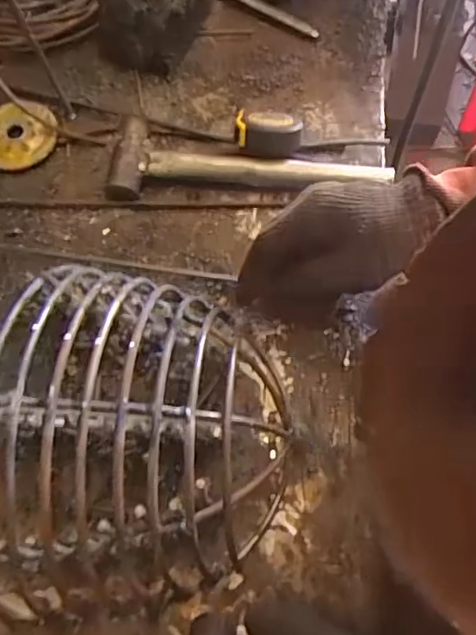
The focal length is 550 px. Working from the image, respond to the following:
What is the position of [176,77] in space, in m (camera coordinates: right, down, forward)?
(-0.060, -0.233, 0.524)

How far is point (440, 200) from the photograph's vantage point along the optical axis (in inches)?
14.02

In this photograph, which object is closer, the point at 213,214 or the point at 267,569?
the point at 267,569

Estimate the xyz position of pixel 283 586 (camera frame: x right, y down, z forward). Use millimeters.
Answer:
(31, 180, 379)

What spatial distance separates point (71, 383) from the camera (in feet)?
1.416

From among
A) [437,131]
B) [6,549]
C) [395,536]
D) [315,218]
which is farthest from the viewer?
[437,131]

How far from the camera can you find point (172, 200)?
48.3 cm

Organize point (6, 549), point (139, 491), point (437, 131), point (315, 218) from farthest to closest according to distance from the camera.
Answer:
1. point (437, 131)
2. point (139, 491)
3. point (315, 218)
4. point (6, 549)

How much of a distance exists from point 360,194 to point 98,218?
9.18 inches

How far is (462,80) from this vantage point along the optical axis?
61.10 inches

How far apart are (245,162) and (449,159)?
3.947 feet

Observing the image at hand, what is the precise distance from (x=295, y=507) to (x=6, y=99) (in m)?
0.438

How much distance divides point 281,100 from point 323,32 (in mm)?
91

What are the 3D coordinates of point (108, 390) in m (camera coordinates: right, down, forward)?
(-0.100, 0.056, 0.428)

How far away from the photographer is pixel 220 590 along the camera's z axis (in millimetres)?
376

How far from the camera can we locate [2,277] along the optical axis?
0.459 meters

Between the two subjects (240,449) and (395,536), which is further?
(240,449)

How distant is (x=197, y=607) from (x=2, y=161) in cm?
39.7

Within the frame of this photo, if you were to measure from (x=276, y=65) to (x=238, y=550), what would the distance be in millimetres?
432

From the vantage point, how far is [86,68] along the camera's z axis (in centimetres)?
53.3

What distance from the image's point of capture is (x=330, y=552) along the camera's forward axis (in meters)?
0.384

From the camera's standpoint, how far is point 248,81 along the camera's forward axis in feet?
1.716

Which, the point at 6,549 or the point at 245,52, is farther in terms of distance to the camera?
the point at 245,52
